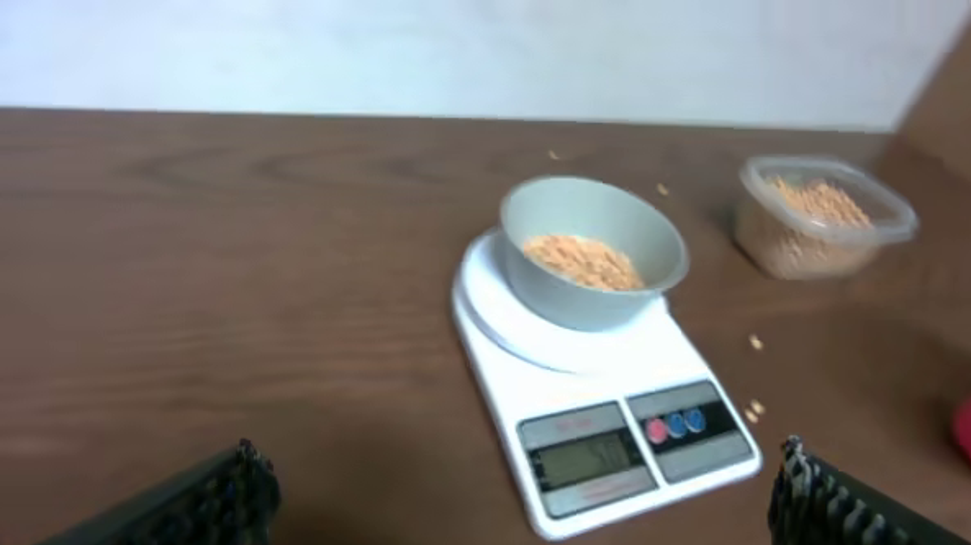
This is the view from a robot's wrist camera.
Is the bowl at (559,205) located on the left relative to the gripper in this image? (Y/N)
N
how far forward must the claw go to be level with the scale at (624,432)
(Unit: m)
0.169 m
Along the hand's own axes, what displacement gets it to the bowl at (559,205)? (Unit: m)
0.022 m right / 0.036 m down / 0.294 m forward
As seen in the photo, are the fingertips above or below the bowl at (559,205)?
below
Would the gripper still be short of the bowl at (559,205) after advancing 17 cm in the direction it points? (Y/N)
Y
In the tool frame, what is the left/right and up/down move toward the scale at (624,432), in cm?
5.6 cm right / 13.3 cm down
